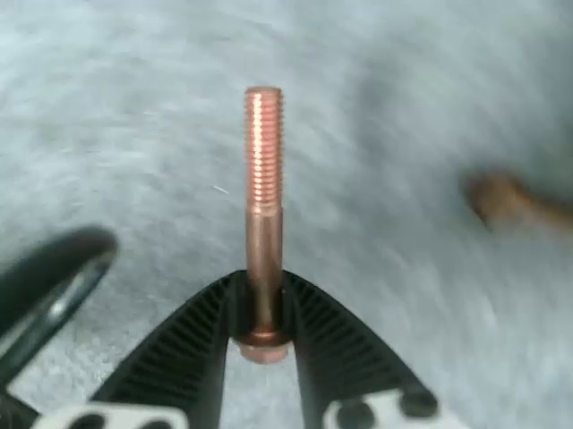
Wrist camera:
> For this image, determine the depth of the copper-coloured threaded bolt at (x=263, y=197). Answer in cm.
9.9
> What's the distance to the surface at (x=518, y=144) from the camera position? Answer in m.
0.152
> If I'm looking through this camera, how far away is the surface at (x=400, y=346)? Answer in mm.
198
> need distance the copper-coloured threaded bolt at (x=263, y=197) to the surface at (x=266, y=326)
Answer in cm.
3.8
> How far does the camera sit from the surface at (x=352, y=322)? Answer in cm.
9.9
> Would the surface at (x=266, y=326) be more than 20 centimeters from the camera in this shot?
Nope.
